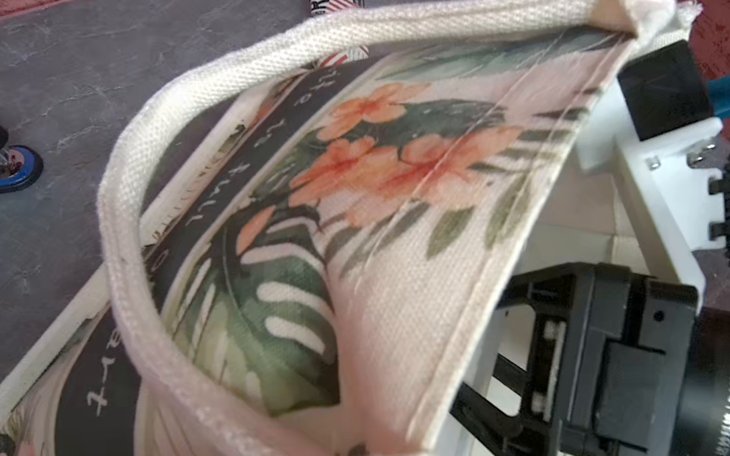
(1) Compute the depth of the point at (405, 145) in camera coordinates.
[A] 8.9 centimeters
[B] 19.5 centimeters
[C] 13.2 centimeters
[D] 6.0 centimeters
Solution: C
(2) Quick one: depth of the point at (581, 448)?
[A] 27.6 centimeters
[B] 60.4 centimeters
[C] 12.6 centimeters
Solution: C
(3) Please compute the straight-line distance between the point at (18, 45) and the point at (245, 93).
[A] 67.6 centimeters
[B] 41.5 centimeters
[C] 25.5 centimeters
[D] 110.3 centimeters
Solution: B
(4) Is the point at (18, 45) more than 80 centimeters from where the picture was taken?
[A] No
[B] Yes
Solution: A
